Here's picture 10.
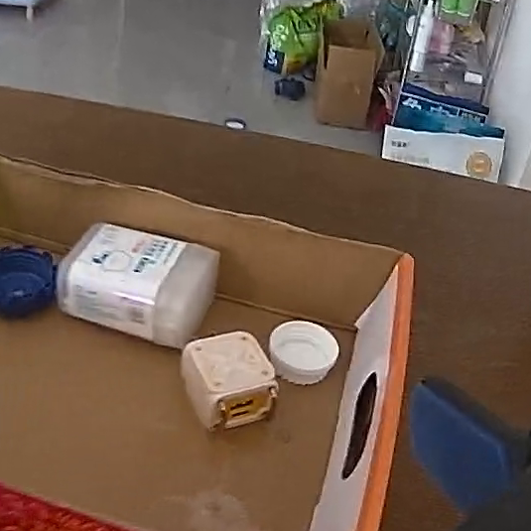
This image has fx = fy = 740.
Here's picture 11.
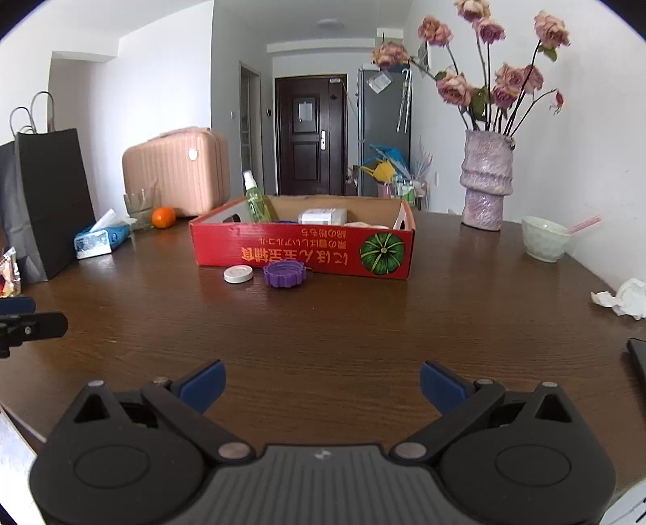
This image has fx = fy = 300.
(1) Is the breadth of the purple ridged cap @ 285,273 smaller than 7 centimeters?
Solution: Yes.
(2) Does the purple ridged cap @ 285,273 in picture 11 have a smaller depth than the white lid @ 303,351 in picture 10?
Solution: Yes.
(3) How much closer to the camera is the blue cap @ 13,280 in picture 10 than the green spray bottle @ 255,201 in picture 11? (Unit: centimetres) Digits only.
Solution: 12.8
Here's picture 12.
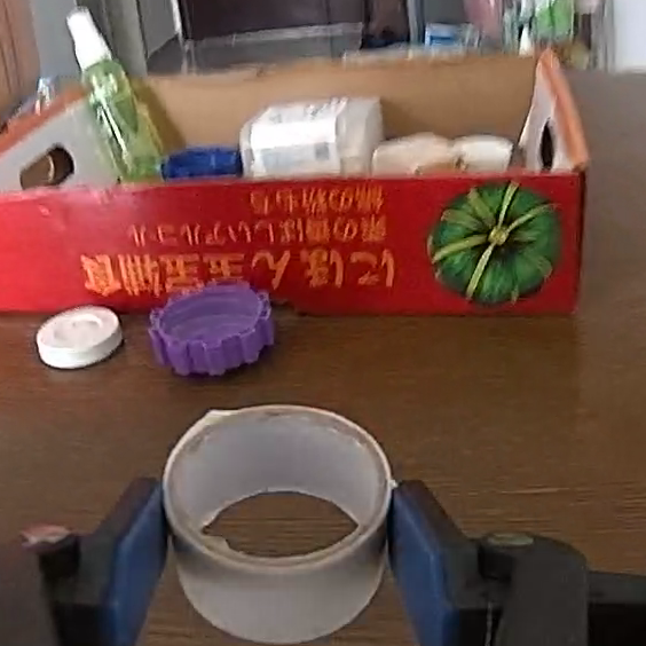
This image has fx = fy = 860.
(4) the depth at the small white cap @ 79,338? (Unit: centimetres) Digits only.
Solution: 39.6
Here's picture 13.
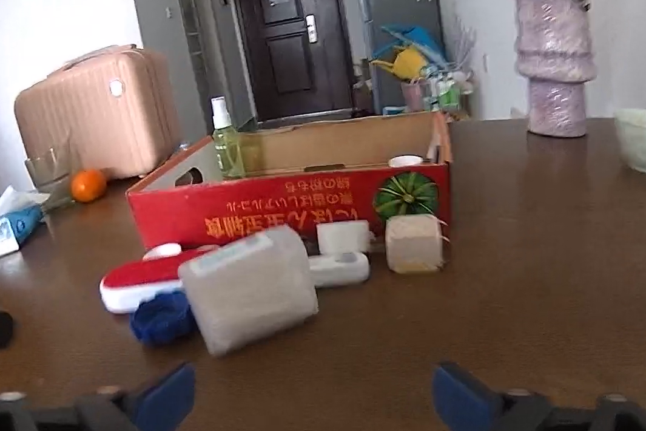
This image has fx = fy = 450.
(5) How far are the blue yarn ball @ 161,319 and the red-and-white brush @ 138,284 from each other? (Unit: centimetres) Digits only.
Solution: 5.0
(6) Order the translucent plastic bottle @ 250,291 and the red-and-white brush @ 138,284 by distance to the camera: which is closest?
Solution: translucent plastic bottle
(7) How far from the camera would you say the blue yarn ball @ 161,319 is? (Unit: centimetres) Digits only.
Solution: 33.2
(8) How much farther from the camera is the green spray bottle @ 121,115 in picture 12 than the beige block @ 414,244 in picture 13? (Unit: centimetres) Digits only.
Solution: 23.4
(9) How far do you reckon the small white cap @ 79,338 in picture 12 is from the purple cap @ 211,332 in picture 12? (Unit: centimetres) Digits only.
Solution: 7.4
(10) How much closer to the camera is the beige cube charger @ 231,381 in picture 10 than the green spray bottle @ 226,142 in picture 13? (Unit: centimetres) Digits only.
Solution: 20.1
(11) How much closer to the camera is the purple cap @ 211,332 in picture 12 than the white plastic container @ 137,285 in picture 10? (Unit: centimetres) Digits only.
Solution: 6.5
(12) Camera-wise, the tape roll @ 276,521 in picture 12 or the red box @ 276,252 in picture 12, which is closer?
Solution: tape roll
